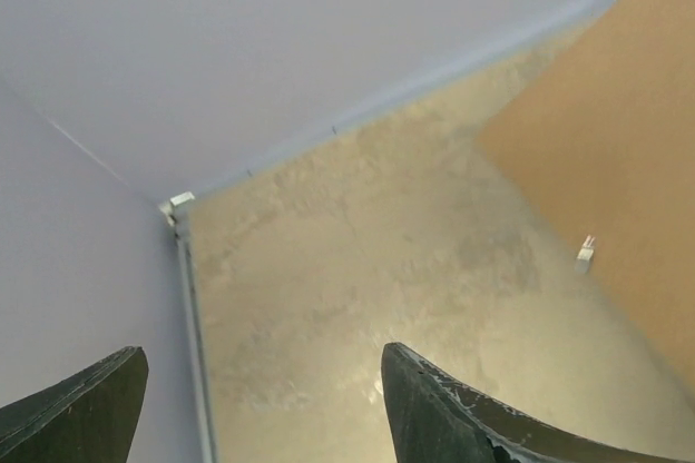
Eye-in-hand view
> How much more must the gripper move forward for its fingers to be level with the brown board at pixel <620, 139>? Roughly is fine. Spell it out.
nineteen centimetres
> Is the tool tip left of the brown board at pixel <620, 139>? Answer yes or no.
yes
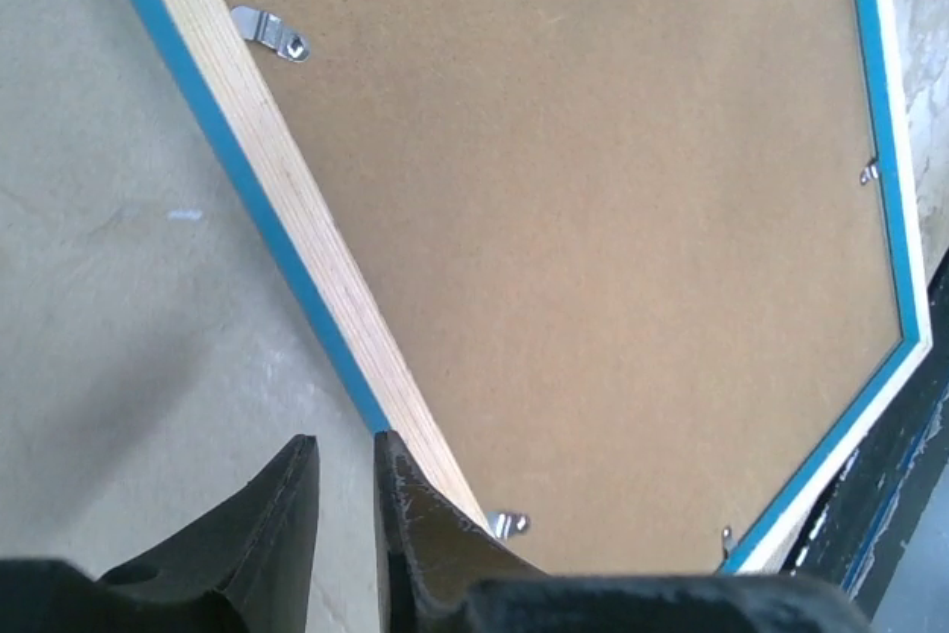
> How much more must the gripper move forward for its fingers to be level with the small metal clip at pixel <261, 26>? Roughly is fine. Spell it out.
ten centimetres
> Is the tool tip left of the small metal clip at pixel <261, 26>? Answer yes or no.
no
